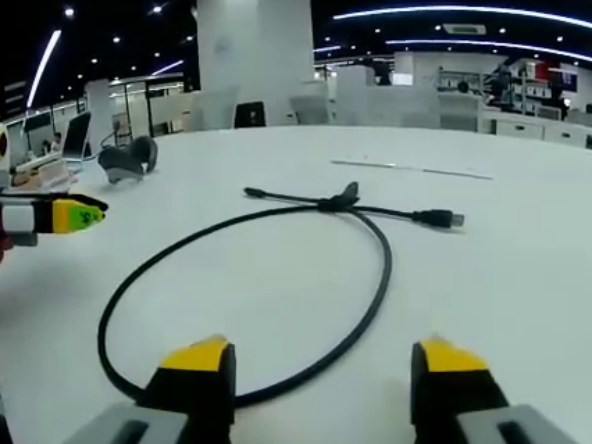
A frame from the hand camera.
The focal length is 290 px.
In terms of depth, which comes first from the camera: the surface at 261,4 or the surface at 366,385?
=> The surface at 366,385.
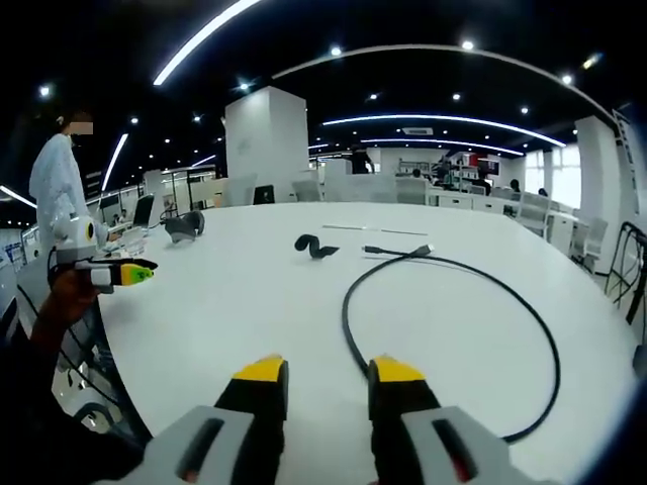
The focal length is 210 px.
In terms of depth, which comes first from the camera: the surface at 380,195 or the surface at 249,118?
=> The surface at 380,195.
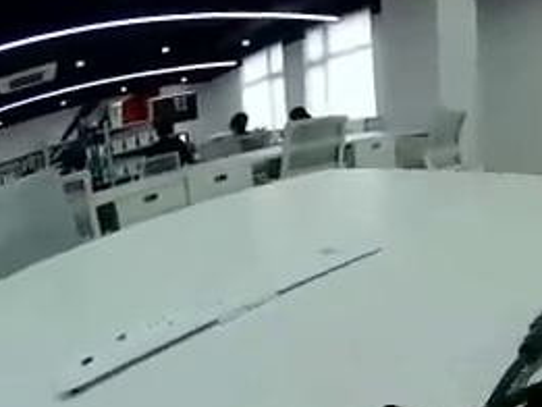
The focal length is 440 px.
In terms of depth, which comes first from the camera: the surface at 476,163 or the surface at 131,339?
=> The surface at 131,339.
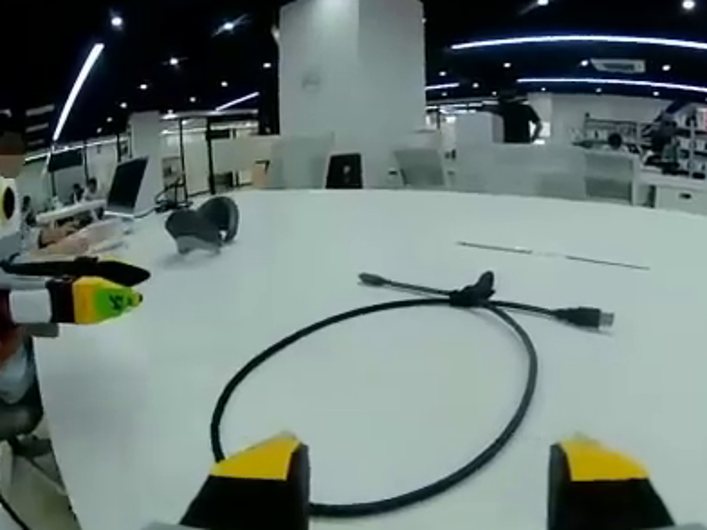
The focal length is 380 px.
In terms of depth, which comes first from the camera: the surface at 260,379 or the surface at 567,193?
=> The surface at 260,379.
